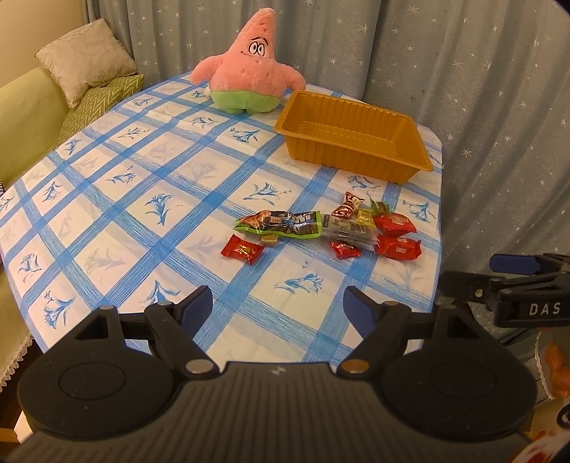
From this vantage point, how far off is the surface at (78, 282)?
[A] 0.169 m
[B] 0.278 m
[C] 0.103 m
B
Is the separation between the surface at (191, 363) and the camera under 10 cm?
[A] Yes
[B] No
A
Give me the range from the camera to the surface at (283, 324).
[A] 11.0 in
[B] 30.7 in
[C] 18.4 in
A
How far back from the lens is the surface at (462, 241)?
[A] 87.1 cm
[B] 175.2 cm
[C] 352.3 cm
A
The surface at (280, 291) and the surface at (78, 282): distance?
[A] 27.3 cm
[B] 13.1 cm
A
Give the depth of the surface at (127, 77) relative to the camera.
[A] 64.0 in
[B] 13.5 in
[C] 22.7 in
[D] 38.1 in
D
